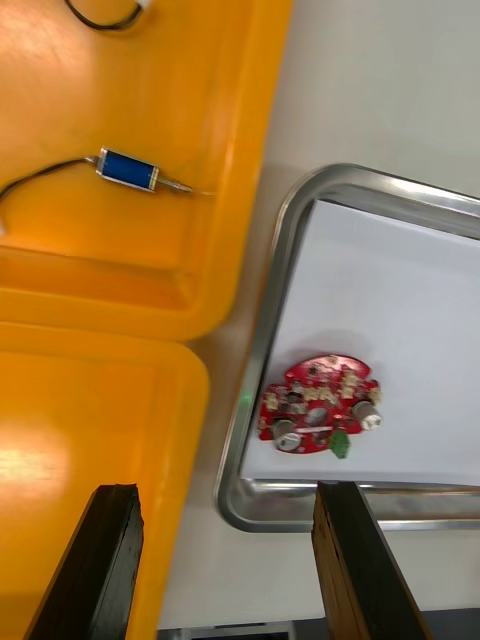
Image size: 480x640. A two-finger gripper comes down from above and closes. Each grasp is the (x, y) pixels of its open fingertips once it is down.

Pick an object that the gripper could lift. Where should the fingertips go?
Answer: [[119, 203], [137, 138]]

